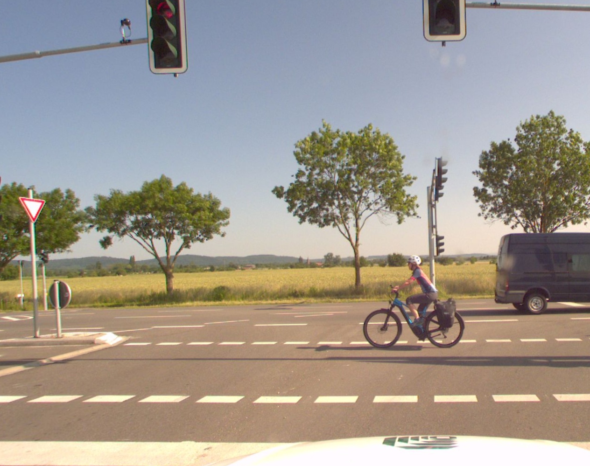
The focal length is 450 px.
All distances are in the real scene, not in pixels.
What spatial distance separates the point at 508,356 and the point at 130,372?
19.1 ft

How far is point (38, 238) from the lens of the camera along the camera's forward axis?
45.9 metres

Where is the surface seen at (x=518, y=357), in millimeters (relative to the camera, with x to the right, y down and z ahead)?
(3532, 1948, 6500)

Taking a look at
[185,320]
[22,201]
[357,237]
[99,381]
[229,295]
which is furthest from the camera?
[229,295]

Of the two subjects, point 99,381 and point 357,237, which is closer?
point 99,381

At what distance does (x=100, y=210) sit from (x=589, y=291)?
3211 centimetres

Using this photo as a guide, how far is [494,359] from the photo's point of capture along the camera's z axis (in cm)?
651

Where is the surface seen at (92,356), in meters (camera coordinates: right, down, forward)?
(-3.45, 2.21, 9.19)

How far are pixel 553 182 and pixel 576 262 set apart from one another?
2244 centimetres

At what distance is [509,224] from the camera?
34.6 metres

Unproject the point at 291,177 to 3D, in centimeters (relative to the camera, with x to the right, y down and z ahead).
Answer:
(7, -378, 3265)

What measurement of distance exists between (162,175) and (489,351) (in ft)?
108

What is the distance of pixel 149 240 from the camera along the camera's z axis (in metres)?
39.2

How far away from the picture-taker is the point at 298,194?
31.3m

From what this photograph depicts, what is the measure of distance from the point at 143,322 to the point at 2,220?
6.54 meters

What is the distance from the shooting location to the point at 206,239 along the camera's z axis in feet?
134

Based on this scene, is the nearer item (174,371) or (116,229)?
(174,371)

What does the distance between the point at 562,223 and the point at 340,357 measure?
2811 centimetres

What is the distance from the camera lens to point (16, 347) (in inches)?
441

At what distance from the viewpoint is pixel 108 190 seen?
37.0 m

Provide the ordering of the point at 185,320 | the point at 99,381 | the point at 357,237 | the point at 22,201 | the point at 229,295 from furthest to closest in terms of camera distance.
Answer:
the point at 229,295
the point at 357,237
the point at 185,320
the point at 22,201
the point at 99,381

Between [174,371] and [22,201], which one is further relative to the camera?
[22,201]

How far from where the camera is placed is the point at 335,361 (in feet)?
23.7
